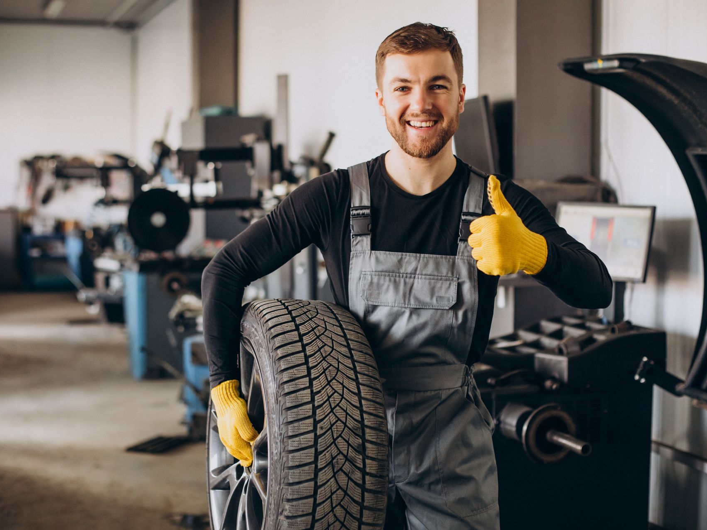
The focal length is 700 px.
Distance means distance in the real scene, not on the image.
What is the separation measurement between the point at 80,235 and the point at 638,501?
7.37 meters

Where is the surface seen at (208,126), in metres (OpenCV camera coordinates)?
(-1.17, -1.13, 5.69)

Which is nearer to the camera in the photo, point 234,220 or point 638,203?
point 638,203

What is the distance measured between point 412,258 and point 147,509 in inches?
70.7

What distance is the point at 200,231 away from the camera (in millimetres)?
6186

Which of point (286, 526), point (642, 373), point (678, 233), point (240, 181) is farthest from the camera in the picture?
point (240, 181)

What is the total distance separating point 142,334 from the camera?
4507mm

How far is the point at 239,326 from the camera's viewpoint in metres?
1.45

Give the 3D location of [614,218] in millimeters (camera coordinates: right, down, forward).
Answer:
(853, -154, 2291)

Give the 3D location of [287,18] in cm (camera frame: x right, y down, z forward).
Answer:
(-49, -184, 522)

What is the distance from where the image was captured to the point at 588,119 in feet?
8.95

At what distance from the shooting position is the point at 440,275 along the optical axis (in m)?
1.33

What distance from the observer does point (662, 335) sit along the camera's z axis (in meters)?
2.09

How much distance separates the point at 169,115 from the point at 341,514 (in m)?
5.91

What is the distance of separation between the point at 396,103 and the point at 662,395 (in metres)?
1.67

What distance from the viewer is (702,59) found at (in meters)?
2.23

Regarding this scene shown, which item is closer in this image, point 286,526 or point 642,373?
point 286,526

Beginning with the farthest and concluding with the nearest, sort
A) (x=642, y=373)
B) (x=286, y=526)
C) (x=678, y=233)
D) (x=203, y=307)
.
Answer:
(x=678, y=233) > (x=642, y=373) > (x=203, y=307) > (x=286, y=526)

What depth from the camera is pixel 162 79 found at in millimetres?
8544

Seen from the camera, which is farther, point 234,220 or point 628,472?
point 234,220

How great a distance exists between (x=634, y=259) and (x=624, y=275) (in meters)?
0.06

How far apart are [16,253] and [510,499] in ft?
29.6

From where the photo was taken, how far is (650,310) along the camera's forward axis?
246 centimetres
